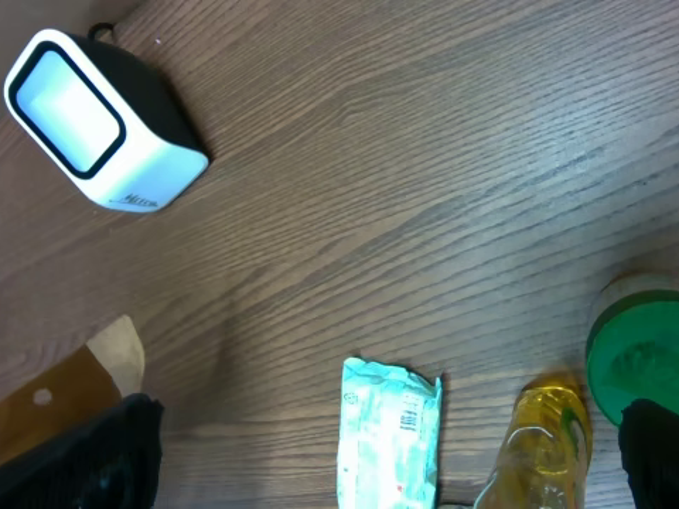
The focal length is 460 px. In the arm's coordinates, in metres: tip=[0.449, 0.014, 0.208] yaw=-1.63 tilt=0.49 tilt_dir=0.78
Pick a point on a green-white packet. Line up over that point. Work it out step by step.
Green-white packet: pixel (392, 402)
Where the gripper would land: (528, 274)
Offset right in the picture: about -0.086 m
Offset up in the picture: about -0.091 m
Picture right, in the arm's axes = (cos(yaw), sin(yaw)) = (cos(-1.63), sin(-1.63)) = (-0.059, -0.998)
Picture up, in the arm's axes = (-sin(yaw), cos(yaw)) = (0.998, -0.059)
Move = offset right * picture right + offset up * picture up = -0.086 * (-0.059, -0.998) + (-0.091) * (0.998, -0.059) = (-0.086, 0.091) m
Target = tip + move = (0.449, 0.014) + (-0.086, 0.091) = (0.363, 0.105) m
Length of the move = sqrt((-0.086)^2 + 0.091^2) = 0.125 m
Lined up before moving (within 0.02 m)? 0.125 >= 0.02, so no
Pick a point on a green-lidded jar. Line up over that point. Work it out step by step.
Green-lidded jar: pixel (668, 351)
Where the gripper would land: (528, 274)
Offset right in the picture: about 0.067 m
Offset up in the picture: about -0.017 m
Picture right, in the arm's axes = (cos(yaw), sin(yaw)) = (cos(-1.63), sin(-1.63)) = (-0.059, -0.998)
Picture up, in the arm's axes = (-sin(yaw), cos(yaw)) = (0.998, -0.059)
Move = offset right * picture right + offset up * picture up = 0.067 * (-0.059, -0.998) + (-0.017) * (0.998, -0.059) = (-0.021, -0.066) m
Target = tip + move = (0.449, 0.014) + (-0.021, -0.066) = (0.428, -0.052) m
Length of the move = sqrt((-0.021)^2 + (-0.066)^2) = 0.069 m
Lined up before moving (within 0.02 m)? 0.069 >= 0.02, so no
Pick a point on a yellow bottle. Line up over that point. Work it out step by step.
Yellow bottle: pixel (536, 481)
Where the gripper would land: (528, 274)
Offset right in the picture: about 0.018 m
Offset up in the picture: about -0.082 m
Picture right, in the arm's axes = (cos(yaw), sin(yaw)) = (cos(-1.63), sin(-1.63)) = (-0.059, -0.998)
Picture up, in the arm's axes = (-sin(yaw), cos(yaw)) = (0.998, -0.059)
Move = offset right * picture right + offset up * picture up = 0.018 * (-0.059, -0.998) + (-0.082) * (0.998, -0.059) = (-0.083, -0.013) m
Target = tip + move = (0.449, 0.014) + (-0.083, -0.013) = (0.366, 0.001) m
Length of the move = sqrt((-0.083)^2 + (-0.013)^2) = 0.084 m
Lined up before moving (within 0.02 m)? 0.084 >= 0.02, so no
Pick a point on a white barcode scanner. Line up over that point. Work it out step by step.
White barcode scanner: pixel (92, 105)
Where the gripper would land: (528, 274)
Offset right in the picture: about -0.300 m
Offset up in the picture: about 0.113 m
Picture right, in the arm's axes = (cos(yaw), sin(yaw)) = (cos(-1.63), sin(-1.63)) = (-0.059, -0.998)
Picture up, in the arm's axes = (-sin(yaw), cos(yaw)) = (0.998, -0.059)
Move = offset right * picture right + offset up * picture up = -0.300 * (-0.059, -0.998) + 0.113 * (0.998, -0.059) = (0.130, 0.293) m
Target = tip + move = (0.449, 0.014) + (0.130, 0.293) = (0.579, 0.307) m
Length of the move = sqrt(0.130^2 + 0.293^2) = 0.321 m
Lined up before moving (within 0.02 m)? 0.321 >= 0.02, so no
